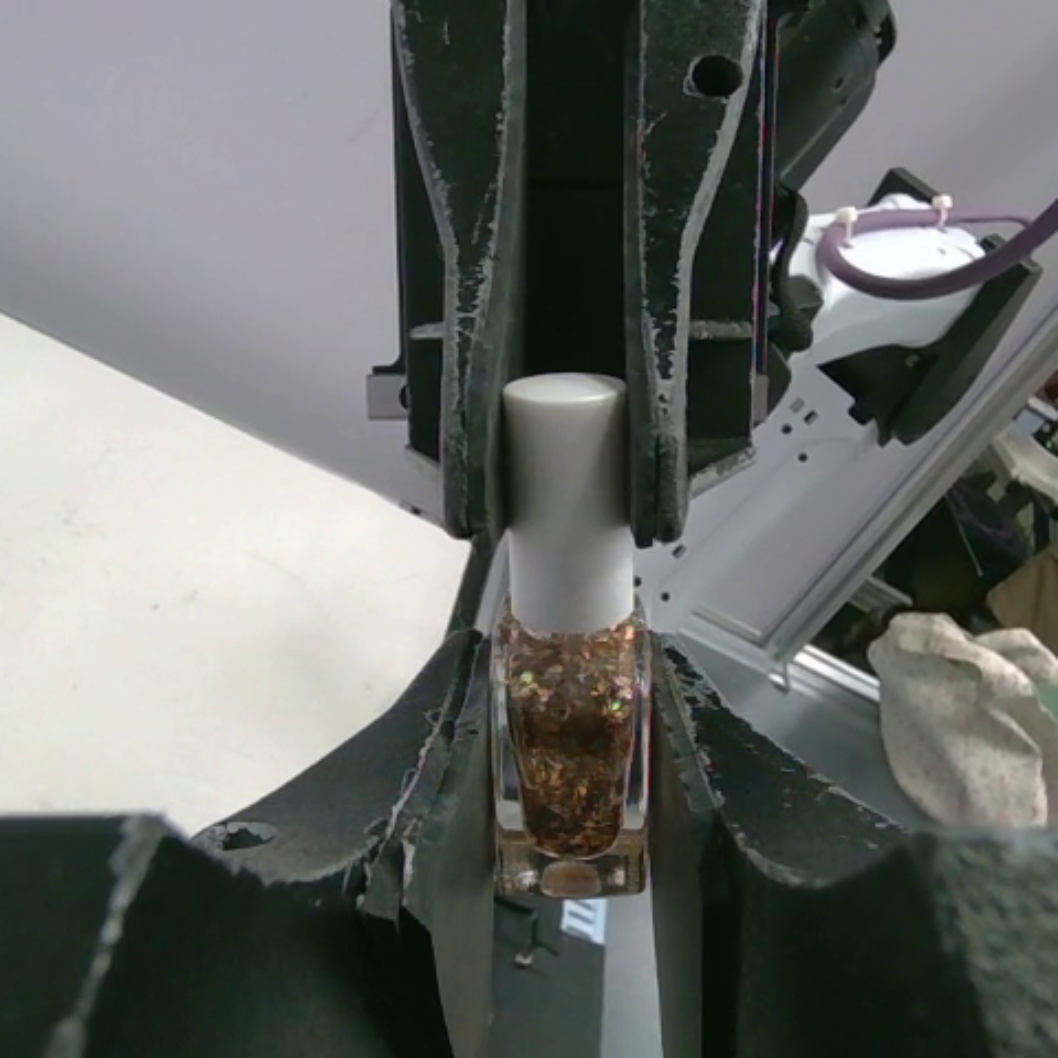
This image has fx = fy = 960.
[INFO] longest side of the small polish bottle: 2.8 inches
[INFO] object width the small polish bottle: 0.8 inches
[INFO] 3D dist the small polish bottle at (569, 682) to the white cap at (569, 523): 0.8 inches
